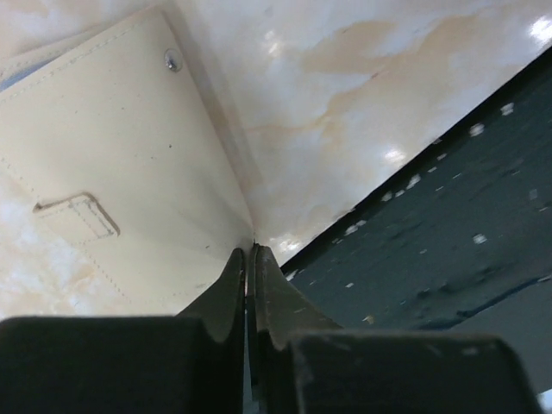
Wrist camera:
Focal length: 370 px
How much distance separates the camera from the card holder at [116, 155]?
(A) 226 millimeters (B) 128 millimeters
(B) 128 millimeters
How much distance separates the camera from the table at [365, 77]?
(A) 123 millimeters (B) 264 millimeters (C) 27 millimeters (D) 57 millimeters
(A) 123 millimeters
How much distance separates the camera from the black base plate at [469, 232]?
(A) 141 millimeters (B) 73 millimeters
(A) 141 millimeters
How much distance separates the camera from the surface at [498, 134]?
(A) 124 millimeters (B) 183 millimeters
(A) 124 millimeters
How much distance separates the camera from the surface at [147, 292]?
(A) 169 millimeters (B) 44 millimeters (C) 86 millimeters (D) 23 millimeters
(A) 169 millimeters
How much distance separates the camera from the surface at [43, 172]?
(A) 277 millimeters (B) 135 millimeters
(B) 135 millimeters
